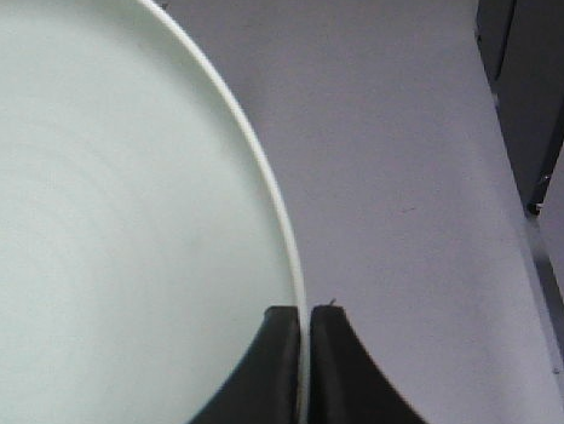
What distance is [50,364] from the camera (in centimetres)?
16.3

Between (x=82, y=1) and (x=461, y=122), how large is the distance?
157.8cm

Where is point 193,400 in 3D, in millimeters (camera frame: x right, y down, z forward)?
(-22, 47, 153)

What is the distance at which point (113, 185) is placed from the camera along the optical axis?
0.523 feet

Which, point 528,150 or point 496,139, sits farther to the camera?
point 496,139

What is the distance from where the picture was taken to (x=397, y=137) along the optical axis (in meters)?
1.598

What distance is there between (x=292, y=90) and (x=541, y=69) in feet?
2.439

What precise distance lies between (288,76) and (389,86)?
0.312 m

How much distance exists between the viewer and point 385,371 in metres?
1.148

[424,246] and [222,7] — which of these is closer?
[424,246]

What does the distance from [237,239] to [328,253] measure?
119.9cm

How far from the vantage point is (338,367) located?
0.091 m

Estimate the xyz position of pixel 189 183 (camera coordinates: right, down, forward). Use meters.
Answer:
(-0.024, -0.007, 0.157)

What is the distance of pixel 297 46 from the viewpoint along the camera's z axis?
1.951 meters

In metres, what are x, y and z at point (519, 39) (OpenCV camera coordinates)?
(0.585, -0.426, 1.446)

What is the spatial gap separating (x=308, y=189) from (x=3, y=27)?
1.344 metres

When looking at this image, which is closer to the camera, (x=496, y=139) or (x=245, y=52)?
(x=496, y=139)

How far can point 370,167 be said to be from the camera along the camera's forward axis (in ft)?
5.009

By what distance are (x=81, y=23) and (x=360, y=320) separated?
112.9cm

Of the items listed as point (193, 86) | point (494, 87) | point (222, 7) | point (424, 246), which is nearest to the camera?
point (193, 86)

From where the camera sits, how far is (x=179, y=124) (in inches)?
6.10

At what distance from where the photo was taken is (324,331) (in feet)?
0.340

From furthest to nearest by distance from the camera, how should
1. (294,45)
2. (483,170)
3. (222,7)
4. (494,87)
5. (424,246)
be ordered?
1. (222,7)
2. (294,45)
3. (494,87)
4. (483,170)
5. (424,246)
